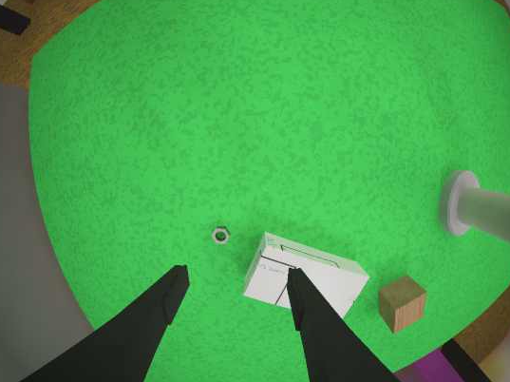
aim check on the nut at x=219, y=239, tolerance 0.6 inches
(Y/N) N
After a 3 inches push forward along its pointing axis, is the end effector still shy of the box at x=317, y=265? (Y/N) N
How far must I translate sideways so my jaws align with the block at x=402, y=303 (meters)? That's 0.182 meters right.
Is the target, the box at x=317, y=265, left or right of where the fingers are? Right, I think.
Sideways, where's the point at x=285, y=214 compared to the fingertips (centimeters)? Best guess: 4.1 centimeters right.
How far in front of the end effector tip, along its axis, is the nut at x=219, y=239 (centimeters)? About 8.7 centimeters.
